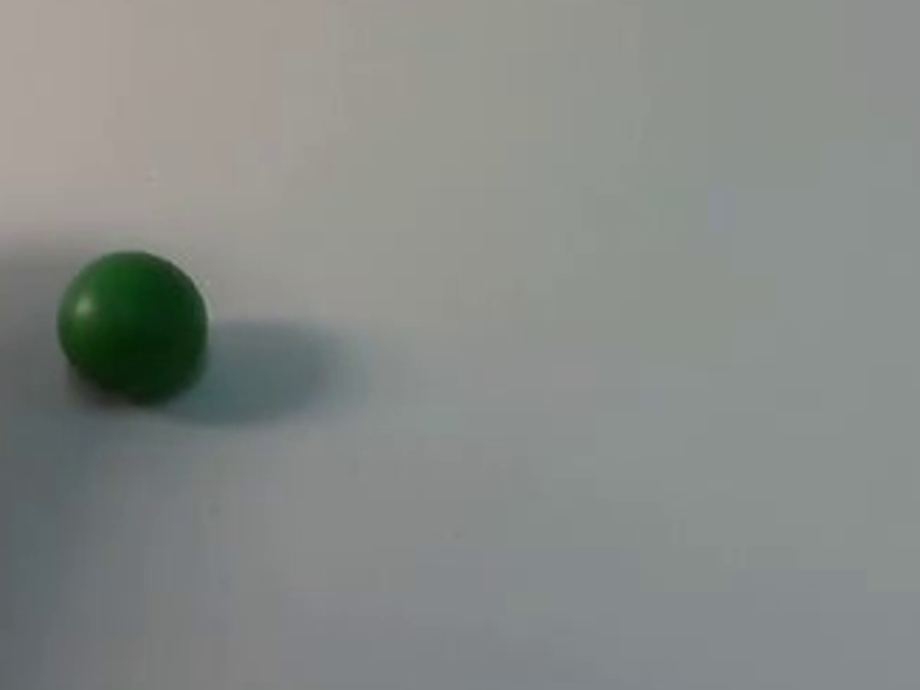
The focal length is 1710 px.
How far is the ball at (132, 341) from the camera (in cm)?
50.5
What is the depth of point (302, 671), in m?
0.46
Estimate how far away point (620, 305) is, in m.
0.54
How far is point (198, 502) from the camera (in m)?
0.50
